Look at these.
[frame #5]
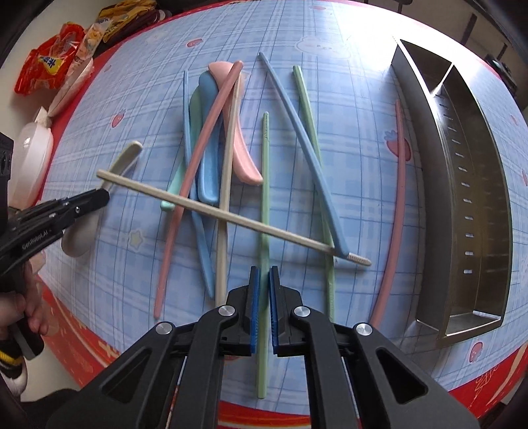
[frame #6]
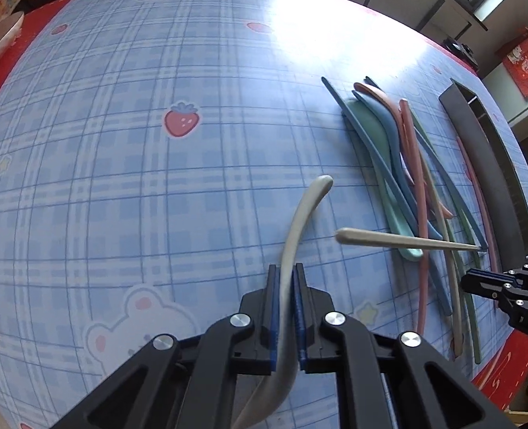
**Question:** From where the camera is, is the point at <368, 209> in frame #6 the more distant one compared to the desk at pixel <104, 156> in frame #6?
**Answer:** yes

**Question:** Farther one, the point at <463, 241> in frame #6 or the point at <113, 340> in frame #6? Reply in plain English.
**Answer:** The more distant is the point at <463, 241> in frame #6.

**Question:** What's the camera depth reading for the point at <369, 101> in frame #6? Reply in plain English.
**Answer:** That's 16.8 cm.

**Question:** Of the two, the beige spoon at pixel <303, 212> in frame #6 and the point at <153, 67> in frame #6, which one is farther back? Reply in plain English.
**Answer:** It would be the point at <153, 67> in frame #6.

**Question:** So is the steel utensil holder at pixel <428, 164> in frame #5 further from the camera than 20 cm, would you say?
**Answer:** no

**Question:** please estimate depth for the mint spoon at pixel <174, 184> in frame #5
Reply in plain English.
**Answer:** Approximately 14.5 cm.

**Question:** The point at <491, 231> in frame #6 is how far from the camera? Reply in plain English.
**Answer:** I'd estimate 20.5 cm.

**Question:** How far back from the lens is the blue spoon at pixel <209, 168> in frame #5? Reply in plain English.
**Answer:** It's 14.0 cm away.

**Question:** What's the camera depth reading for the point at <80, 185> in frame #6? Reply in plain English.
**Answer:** The depth is 12.1 cm.

